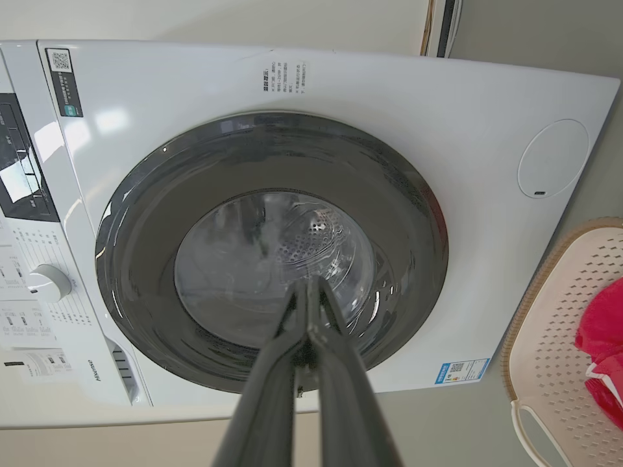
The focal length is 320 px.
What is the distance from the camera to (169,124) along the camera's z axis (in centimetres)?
33.2

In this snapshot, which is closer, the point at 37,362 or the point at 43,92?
the point at 43,92

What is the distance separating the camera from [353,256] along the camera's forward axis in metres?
0.445

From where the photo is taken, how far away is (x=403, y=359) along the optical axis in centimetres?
54.9

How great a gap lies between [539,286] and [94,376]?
665 millimetres

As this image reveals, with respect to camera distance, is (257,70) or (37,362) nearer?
(257,70)

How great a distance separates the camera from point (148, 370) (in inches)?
20.13

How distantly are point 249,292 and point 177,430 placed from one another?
953 millimetres

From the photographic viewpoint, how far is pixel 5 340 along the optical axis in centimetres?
93.1

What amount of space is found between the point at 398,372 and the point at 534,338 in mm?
256

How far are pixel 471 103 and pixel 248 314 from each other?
1.367 ft

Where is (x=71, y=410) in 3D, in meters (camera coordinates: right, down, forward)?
(-0.868, 0.642, 1.093)

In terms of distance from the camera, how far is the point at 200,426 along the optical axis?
112.1cm

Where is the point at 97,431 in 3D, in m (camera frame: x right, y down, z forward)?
(-0.768, 0.711, 1.090)

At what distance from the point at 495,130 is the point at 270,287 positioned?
35.9 centimetres

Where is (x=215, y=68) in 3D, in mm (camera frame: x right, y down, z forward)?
(-97, -167, 314)

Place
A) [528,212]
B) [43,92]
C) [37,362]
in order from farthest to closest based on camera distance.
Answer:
[37,362]
[528,212]
[43,92]

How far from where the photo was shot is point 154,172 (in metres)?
0.303

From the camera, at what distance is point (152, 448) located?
3.436 feet

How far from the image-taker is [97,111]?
31.6cm

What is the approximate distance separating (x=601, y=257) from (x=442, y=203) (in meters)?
0.165

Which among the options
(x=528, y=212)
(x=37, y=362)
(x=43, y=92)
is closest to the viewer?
(x=43, y=92)

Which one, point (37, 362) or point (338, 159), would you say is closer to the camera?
point (338, 159)
